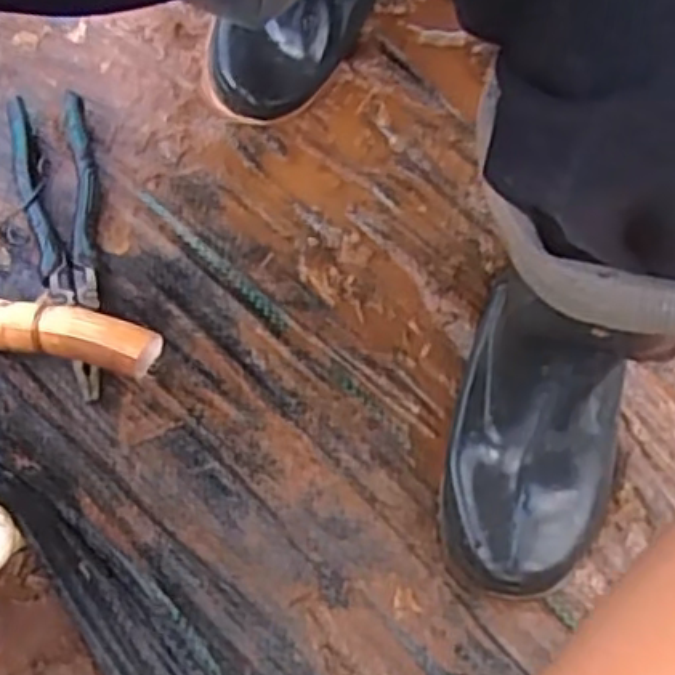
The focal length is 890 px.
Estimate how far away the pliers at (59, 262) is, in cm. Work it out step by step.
Edges: (16, 95), (89, 403)
Actual span parallel to the image plane ~ 20.9 cm
Apparent span = sqrt((89 - 16)**2 + (403 - 95)**2) = 317 px
Distance from the camera = focal length * actual span / apparent span = 890 * 20.9 / 317 = 58.7 cm
